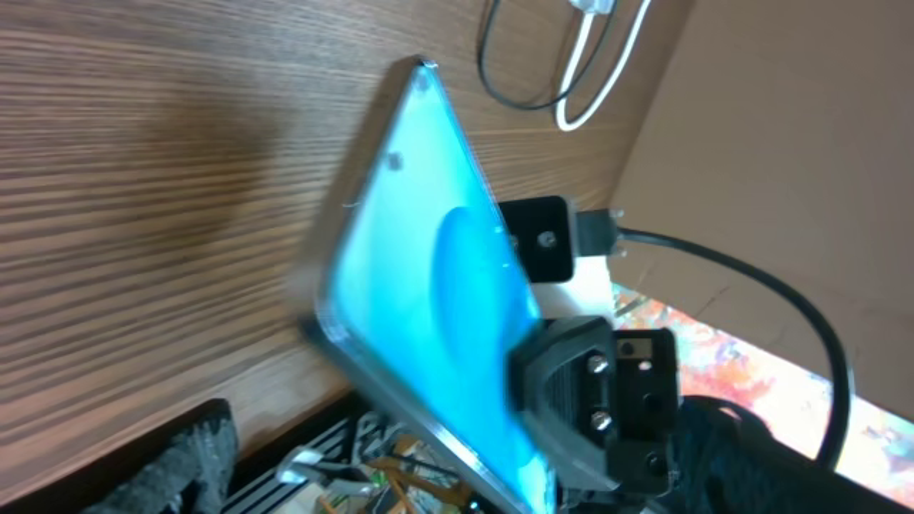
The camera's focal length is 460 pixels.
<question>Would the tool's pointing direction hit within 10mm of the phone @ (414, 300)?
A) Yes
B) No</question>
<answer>B)</answer>
